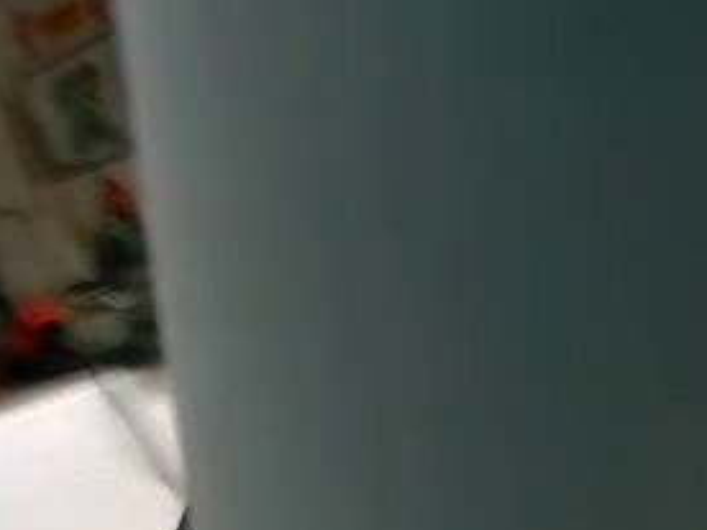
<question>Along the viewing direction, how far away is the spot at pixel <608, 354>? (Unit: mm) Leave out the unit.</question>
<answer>45</answer>
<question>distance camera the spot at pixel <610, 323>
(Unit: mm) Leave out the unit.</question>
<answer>45</answer>
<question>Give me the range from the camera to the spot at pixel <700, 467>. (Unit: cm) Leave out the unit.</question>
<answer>4.6</answer>
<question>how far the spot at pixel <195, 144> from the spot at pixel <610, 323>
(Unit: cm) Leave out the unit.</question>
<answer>2.3</answer>
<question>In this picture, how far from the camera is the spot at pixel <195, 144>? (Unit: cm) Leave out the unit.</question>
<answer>5.5</answer>
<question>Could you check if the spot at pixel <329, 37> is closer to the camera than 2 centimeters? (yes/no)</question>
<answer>No.</answer>
